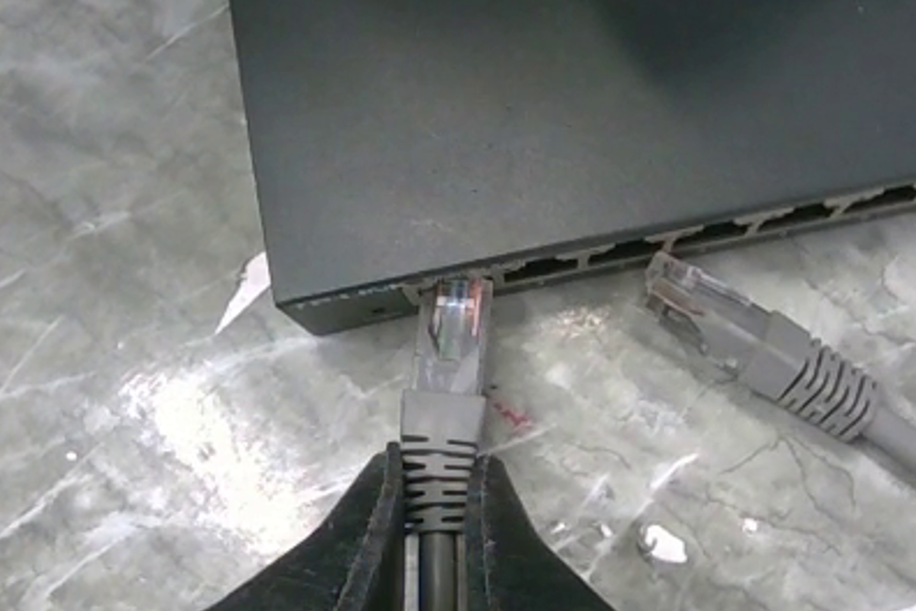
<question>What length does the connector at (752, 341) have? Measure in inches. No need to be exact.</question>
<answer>2 inches</answer>
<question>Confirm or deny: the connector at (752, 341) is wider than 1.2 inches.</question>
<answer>No</answer>
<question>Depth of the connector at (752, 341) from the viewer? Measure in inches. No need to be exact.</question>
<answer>6 inches</answer>
